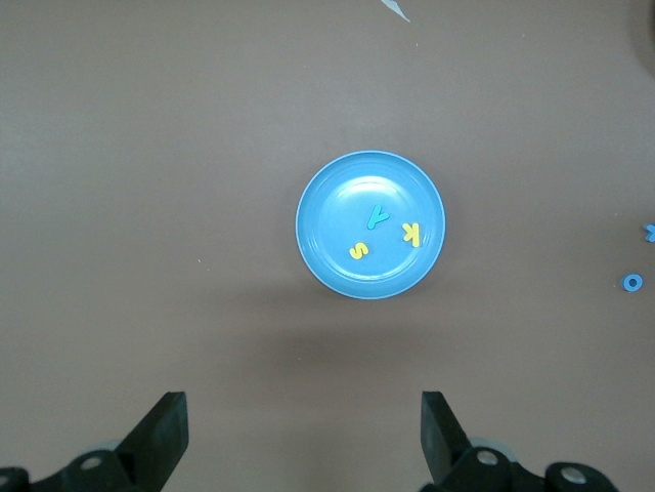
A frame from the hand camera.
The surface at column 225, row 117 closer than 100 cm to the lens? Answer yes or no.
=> Yes.
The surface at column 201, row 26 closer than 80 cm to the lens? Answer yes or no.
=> Yes.
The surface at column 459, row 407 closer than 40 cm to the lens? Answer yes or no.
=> No.
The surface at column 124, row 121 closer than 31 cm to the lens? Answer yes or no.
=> No.
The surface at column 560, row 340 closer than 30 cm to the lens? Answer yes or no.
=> No.
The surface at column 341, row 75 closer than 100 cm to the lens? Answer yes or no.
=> Yes.
